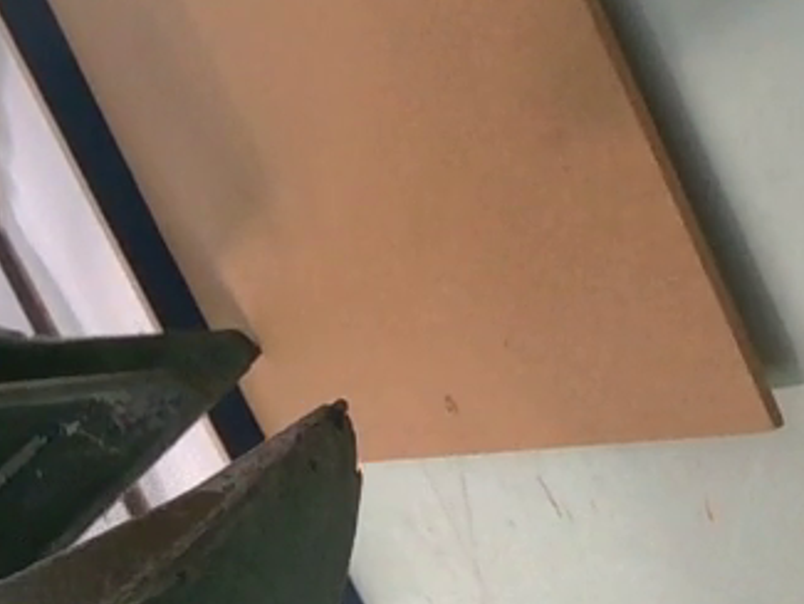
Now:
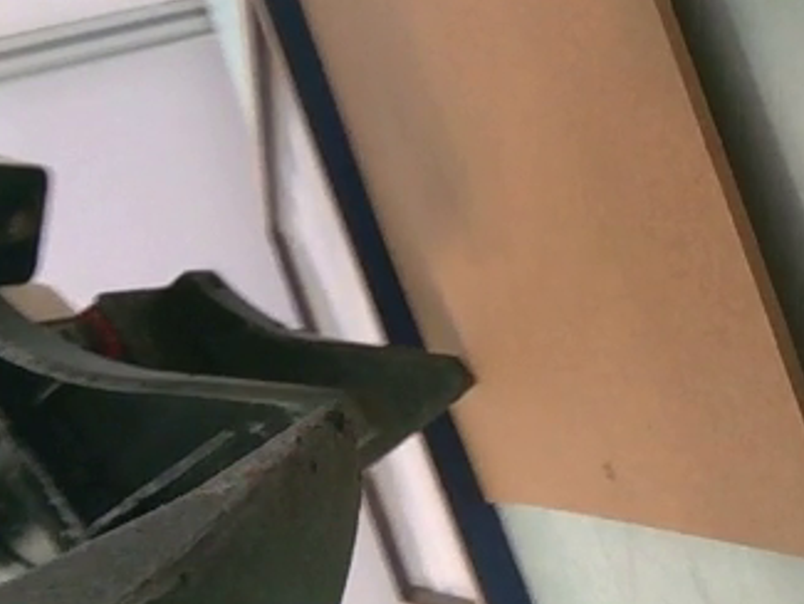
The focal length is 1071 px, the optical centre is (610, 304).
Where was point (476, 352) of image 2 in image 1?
[261, 320]
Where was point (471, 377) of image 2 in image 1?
[256, 347]
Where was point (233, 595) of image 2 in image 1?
on the gripper
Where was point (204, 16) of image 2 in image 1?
out of view
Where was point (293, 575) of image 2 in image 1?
on the gripper
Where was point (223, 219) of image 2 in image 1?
out of view
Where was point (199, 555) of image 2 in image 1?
on the gripper
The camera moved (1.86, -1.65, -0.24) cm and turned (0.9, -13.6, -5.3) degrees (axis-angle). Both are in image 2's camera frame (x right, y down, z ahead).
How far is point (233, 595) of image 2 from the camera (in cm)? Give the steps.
In image 1: it moves with the camera, so can't triangulate
Depth by eye: about 9.7 cm
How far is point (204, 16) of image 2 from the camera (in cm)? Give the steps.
In image 1: out of view, so can't triangulate
Depth by eye: about 99.4 cm
